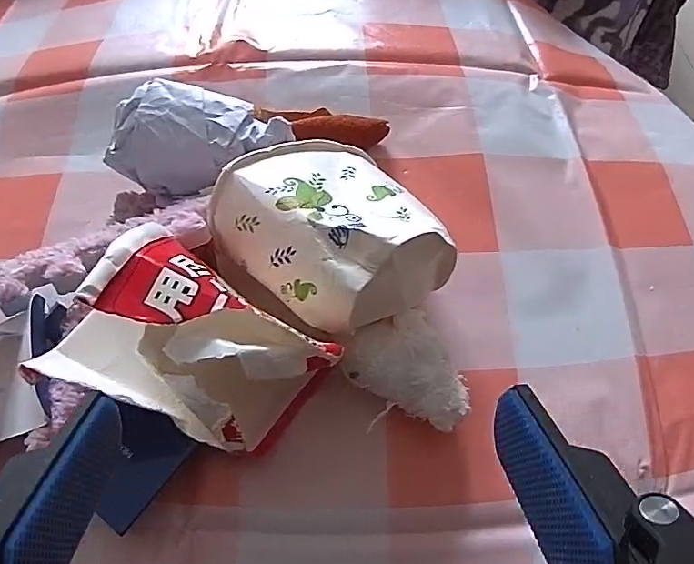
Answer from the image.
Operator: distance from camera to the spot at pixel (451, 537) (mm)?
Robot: approx. 195mm
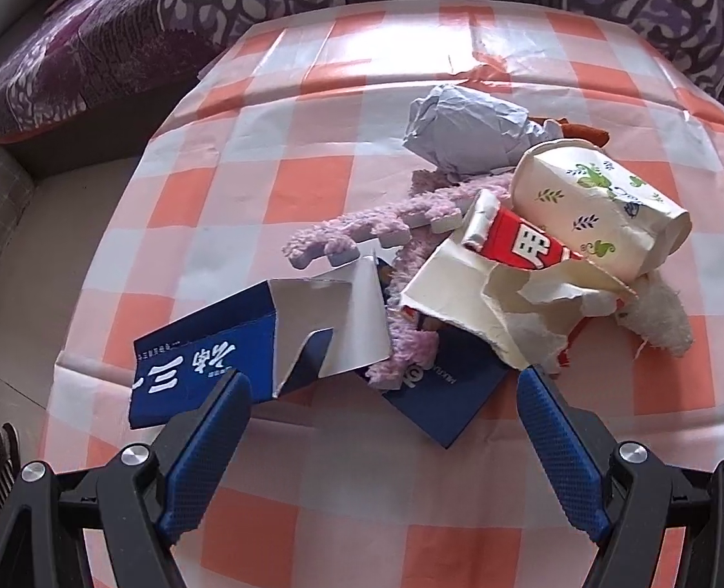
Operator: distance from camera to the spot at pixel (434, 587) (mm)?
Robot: approx. 152mm
